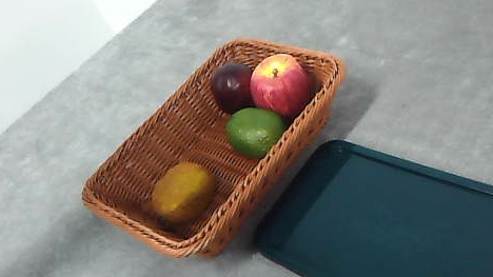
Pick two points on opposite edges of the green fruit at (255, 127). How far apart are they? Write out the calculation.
Actual size ~ 5.6 cm
Opposite edges: (238, 151), (268, 110)
Size in the image = sqrt((268 - 238)**2 + (151 - 110)**2) = 51 px
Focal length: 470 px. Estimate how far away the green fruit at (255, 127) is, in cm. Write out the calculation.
Distance = focal length * actual size / size in the image = 470 * 5.6 / 51 = 51.6 cm
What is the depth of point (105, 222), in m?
0.575
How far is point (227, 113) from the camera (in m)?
0.596
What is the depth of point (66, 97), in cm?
77.3
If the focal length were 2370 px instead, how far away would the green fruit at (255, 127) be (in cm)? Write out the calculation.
Distance = focal length * actual size / size in the image = 2370 * 5.6 / 51 = 260.2 cm
